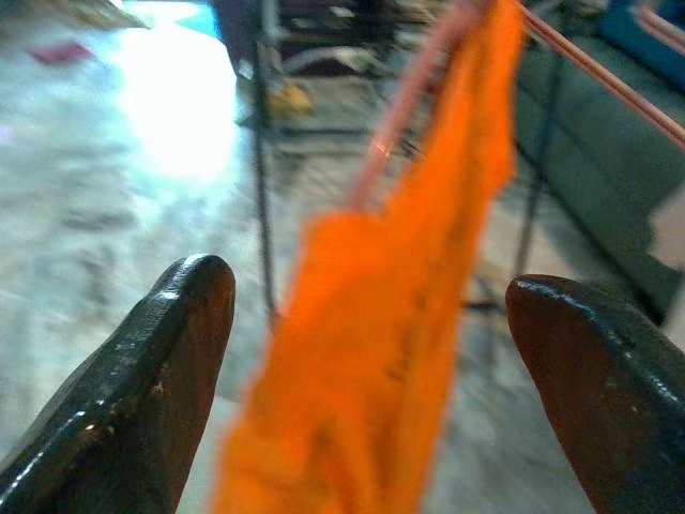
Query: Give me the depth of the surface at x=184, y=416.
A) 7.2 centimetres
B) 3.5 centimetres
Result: A
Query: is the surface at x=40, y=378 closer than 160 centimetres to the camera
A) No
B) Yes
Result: B
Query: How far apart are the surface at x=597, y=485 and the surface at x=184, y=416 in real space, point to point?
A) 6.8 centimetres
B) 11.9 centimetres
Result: A
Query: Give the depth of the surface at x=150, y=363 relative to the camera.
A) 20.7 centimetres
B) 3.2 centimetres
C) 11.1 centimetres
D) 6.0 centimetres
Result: D
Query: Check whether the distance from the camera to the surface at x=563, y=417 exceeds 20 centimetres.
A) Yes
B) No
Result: B
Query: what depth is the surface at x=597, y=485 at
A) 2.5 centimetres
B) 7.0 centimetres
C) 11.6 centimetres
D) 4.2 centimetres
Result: B
